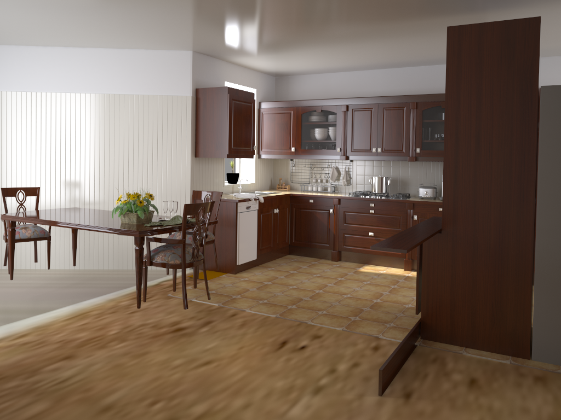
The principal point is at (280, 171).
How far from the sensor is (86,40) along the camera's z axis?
16.4 feet

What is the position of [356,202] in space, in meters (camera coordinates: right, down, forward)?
(0.92, 0.37, 5.86)

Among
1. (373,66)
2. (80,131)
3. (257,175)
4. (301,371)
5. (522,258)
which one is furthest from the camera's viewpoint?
(257,175)

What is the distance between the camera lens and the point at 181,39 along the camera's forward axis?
4.85 meters

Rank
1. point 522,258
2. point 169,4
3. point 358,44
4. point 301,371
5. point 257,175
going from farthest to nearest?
point 257,175, point 358,44, point 169,4, point 522,258, point 301,371

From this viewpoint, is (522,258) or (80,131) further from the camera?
(80,131)

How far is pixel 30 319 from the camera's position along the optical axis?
372cm

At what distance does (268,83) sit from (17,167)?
3344 mm

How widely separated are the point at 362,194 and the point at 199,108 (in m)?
2.26

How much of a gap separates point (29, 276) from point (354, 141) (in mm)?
3924

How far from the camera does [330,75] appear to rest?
21.7ft

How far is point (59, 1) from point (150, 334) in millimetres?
2609

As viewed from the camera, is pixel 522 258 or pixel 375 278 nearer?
pixel 522 258

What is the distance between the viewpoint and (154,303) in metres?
4.18

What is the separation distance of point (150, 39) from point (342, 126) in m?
2.50

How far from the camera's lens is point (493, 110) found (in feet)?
10.4

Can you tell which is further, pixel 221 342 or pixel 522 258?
pixel 221 342

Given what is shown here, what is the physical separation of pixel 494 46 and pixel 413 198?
2.81 metres

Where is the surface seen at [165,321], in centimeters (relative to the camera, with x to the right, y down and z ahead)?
(-88, 116, 372)

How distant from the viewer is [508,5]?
11.9 feet

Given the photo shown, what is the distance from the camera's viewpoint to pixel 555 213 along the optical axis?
3020mm

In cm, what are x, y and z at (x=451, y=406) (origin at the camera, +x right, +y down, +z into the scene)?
(89, 122, 252)

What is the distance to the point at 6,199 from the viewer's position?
531 centimetres
